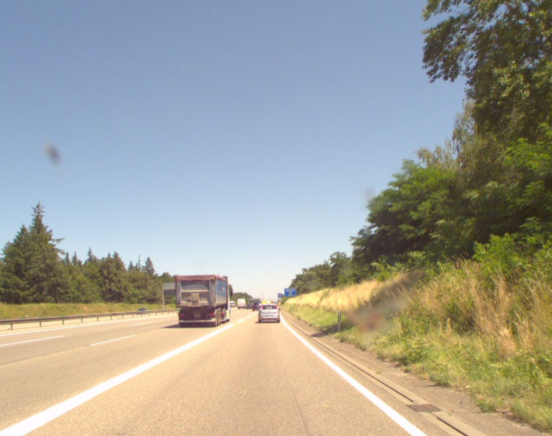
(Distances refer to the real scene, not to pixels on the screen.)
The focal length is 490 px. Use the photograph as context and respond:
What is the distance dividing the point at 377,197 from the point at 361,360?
100 feet

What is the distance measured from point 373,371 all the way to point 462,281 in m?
5.34

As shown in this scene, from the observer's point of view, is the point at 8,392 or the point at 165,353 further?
the point at 165,353

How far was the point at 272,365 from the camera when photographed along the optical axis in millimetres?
11230

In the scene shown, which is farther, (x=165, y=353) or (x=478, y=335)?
(x=165, y=353)

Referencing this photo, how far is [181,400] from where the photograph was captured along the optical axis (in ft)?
23.8

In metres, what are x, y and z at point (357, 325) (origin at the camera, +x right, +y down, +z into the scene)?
(3.51, 4.65, 20.98)

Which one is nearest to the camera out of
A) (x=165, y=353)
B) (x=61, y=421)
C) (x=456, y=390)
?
(x=61, y=421)

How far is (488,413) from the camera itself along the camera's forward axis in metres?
6.30

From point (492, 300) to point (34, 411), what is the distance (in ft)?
32.0

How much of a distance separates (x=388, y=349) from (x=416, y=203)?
2916 centimetres

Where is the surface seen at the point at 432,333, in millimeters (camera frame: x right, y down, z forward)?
(4107, 3025, 12796)

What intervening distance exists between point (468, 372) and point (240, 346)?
31.8 feet

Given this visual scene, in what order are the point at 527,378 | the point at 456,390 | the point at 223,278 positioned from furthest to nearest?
the point at 223,278 → the point at 456,390 → the point at 527,378

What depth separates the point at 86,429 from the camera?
549 cm

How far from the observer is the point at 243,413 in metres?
6.35

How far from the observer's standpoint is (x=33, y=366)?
11.5 metres

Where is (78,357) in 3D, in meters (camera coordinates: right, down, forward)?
(-5.71, 3.96, 13.40)

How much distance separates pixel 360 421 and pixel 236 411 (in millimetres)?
1744

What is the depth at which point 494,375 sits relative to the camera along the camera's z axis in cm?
773

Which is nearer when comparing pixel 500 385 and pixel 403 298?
pixel 500 385

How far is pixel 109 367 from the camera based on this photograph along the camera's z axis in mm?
11134

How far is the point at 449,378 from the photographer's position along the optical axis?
815 centimetres
